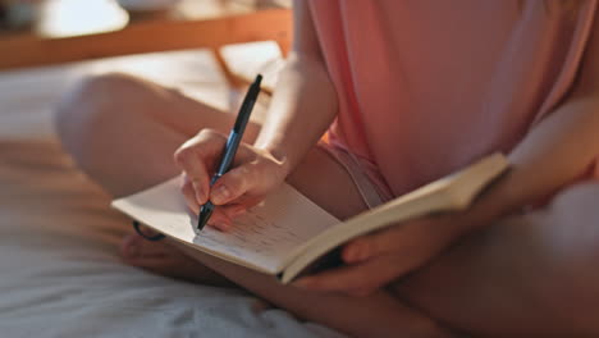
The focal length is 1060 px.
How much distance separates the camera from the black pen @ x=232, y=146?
76.6 centimeters
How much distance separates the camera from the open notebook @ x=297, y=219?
75.7 centimeters
